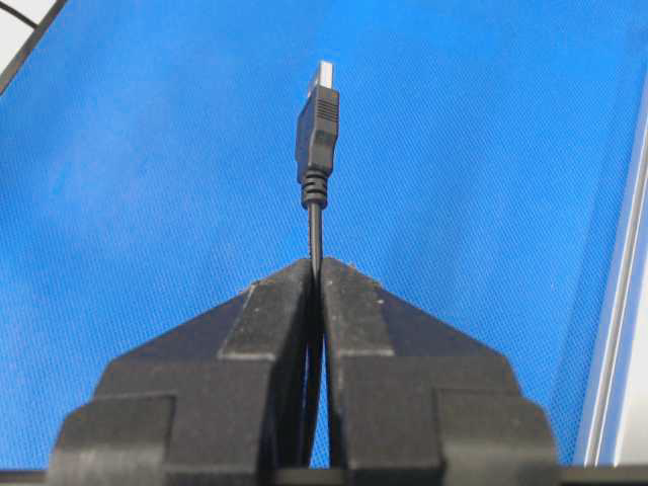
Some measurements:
The plug at pixel (317,123) lies at roughly 6.6 inches from the camera.
The 3D distance between the plug at pixel (317,123) and the point at (284,31) comes to 5.3 inches.
The depth of the point at (342,50) is 11.1 inches.
